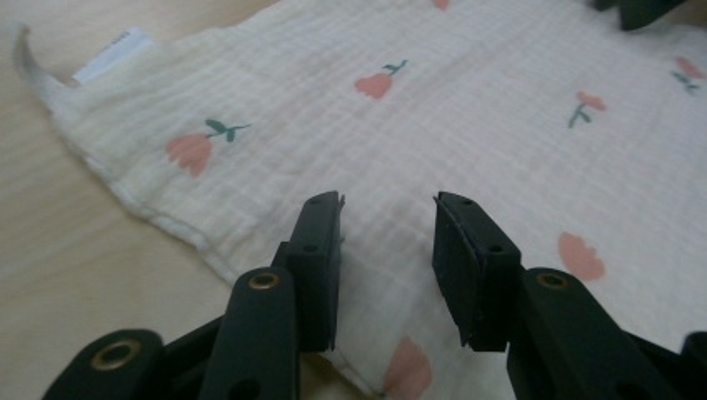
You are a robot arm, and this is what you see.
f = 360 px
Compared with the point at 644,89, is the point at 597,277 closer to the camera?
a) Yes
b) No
a)
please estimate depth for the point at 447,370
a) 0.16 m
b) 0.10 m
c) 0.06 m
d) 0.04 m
b)
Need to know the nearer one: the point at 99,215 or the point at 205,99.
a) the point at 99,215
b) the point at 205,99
a)
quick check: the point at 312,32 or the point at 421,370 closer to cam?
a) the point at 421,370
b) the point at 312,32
a)
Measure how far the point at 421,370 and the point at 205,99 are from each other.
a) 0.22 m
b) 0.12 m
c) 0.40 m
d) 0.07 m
b)
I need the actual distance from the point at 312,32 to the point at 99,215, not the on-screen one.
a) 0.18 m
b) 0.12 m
b)
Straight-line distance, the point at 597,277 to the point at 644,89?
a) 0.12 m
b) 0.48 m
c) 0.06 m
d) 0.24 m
a)
